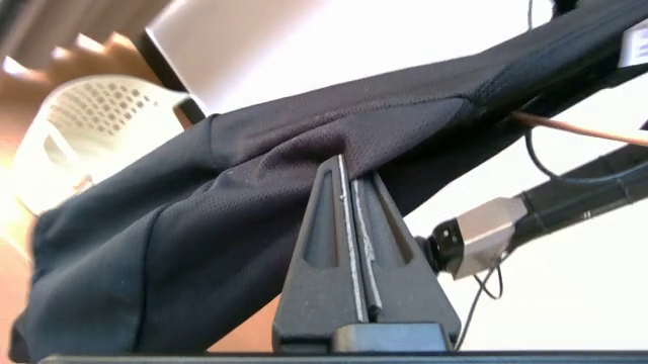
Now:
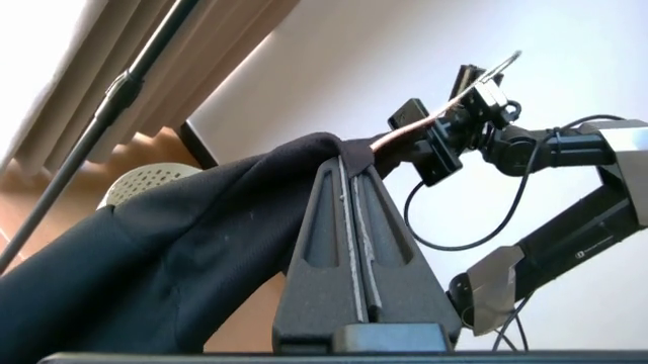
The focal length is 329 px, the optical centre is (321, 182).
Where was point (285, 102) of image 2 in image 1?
[261, 16]
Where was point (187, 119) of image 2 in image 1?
[147, 27]
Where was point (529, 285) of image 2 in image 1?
[524, 239]
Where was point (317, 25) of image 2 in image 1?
out of view
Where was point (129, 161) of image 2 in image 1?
[73, 69]
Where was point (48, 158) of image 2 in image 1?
out of view
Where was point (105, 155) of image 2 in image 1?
[42, 59]
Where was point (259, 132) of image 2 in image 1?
[231, 50]
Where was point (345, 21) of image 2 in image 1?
out of view
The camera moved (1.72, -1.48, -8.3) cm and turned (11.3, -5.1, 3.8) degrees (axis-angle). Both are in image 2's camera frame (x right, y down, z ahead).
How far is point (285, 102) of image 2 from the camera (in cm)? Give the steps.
Same point in image 1: (261, 16)
Lens distortion: small
Without the rotation = (261, 16) rotated by (-11.3, 5.1, -3.8) degrees = (286, 95)
Disparity in y = 95 - 102 = -7 px, too small to triangulate
Estimated depth ≈ 146.3 cm
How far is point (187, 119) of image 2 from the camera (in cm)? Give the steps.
Same point in image 1: (147, 27)
Lens distortion: small
Without the rotation = (147, 27) rotated by (-11.3, 5.1, -3.8) degrees = (186, 114)
Disparity in y = 114 - 119 = -5 px, too small to triangulate
Estimated depth ≈ 162.2 cm
